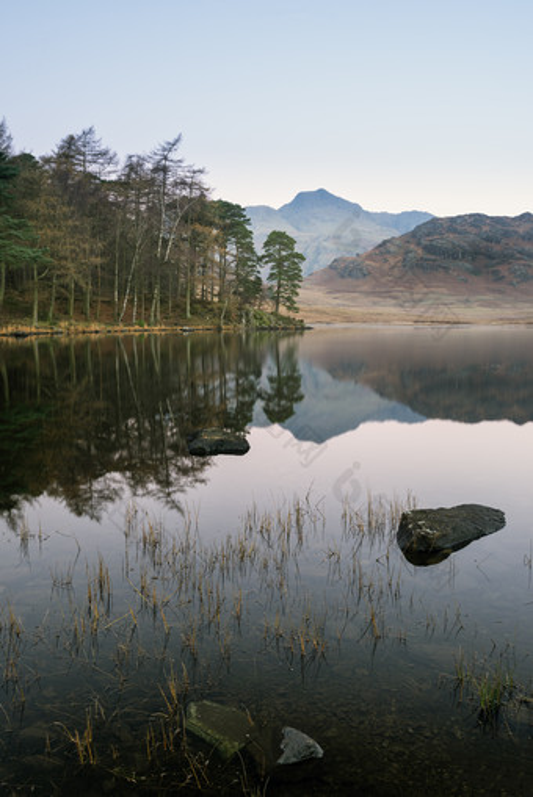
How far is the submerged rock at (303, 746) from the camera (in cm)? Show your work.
Endpoints: (279, 749), (323, 749)
Actual size ≈ 35.3 cm
Size in pixels = 323 - 279 = 44 px
Focal length ≈ 550 px
Depth = focal length × actual size / size in pixels = 550 × 35.3 / 44 = 441.2 cm
